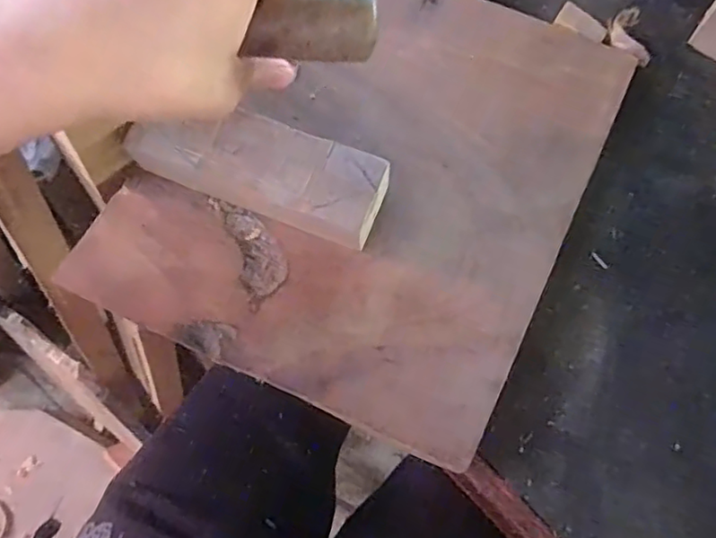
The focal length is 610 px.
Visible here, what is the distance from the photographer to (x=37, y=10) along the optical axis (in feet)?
0.64

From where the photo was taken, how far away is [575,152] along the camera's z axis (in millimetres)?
335

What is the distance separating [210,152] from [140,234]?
60 mm

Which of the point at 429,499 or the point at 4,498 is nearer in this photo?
the point at 429,499

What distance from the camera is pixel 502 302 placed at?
1.037ft

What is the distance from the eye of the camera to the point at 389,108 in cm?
34.9

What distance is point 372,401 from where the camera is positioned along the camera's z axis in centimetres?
30.3

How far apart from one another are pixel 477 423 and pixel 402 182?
133 mm

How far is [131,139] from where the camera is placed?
31.1 cm

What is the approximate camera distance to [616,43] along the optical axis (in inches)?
14.49

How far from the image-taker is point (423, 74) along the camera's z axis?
35.2 centimetres

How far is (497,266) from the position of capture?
321 mm

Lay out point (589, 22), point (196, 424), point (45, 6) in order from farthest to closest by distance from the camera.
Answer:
point (196, 424) > point (589, 22) > point (45, 6)

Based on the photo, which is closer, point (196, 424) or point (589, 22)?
point (589, 22)

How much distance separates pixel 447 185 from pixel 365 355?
104mm

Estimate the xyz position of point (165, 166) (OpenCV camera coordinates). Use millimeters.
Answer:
(-97, -52, 309)

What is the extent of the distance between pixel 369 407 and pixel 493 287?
0.291 feet

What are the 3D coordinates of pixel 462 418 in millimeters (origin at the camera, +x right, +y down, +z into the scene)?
(51, 73, 299)

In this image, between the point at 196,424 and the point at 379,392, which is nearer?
the point at 379,392

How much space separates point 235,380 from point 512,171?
303 millimetres

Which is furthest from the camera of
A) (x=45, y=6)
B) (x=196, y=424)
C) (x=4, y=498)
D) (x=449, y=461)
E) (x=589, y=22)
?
(x=4, y=498)

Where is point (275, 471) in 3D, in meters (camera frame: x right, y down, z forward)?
(-0.070, 0.169, 0.521)

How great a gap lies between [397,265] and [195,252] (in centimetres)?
10.8
